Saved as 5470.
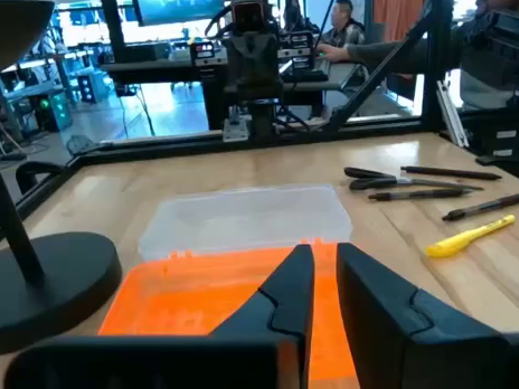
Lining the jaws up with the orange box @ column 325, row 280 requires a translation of 2.7 cm right and 14.3 cm down.
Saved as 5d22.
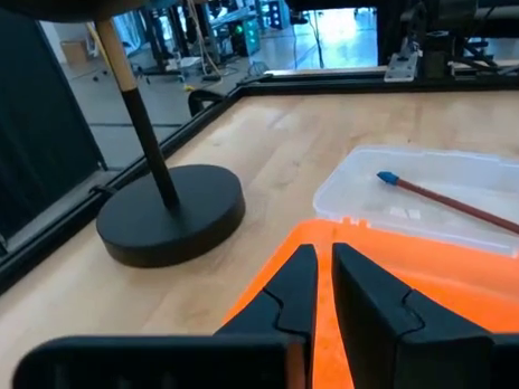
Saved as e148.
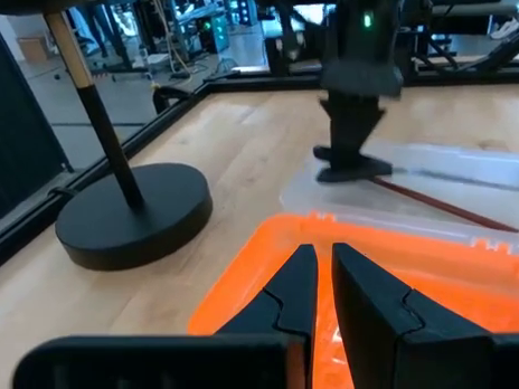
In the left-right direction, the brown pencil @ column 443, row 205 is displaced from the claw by 13.6 cm right.
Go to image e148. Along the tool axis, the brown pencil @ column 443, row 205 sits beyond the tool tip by 22.0 cm.
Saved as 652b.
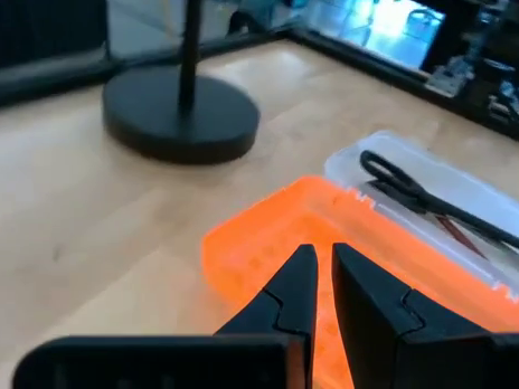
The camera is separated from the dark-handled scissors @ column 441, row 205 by 35.0 cm.
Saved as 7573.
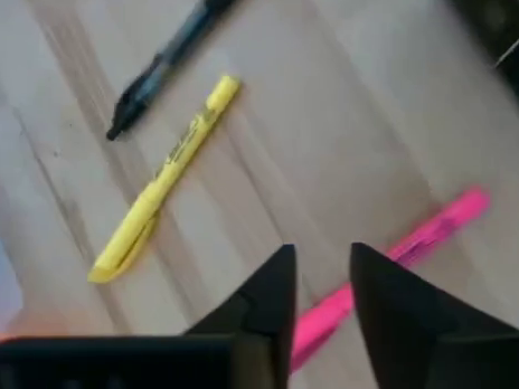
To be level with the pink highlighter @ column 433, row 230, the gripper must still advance 4.0 cm.
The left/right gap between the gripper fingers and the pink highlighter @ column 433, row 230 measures 5.1 cm right.
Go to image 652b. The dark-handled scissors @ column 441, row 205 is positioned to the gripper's right.
